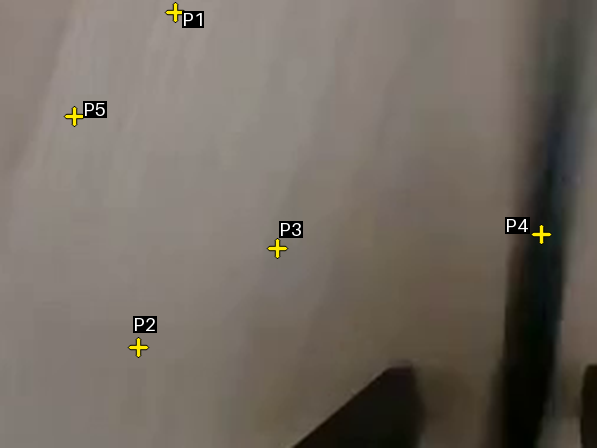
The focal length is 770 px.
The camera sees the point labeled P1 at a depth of 10.9 cm.
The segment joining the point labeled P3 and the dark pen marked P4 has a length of 3.7 cm.
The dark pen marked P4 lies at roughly 10.3 cm from the camera.
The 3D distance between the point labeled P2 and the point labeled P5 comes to 3.2 cm.
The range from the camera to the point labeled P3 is 10.6 cm.
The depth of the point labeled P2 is 10.6 cm.
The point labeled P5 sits 10.9 cm from the camera.
